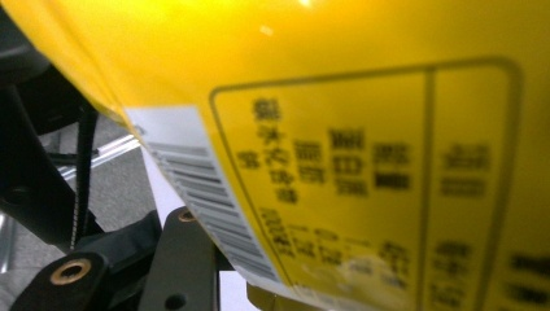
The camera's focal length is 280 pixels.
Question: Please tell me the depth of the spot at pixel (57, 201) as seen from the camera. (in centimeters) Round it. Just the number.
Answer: 27

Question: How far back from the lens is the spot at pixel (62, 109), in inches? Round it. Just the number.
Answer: 41

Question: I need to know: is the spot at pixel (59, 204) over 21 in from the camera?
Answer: No.

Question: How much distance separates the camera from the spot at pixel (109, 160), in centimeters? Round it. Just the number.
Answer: 111

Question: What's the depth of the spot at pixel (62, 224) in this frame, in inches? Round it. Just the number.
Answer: 11

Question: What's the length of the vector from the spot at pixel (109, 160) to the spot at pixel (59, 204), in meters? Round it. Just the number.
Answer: 0.94

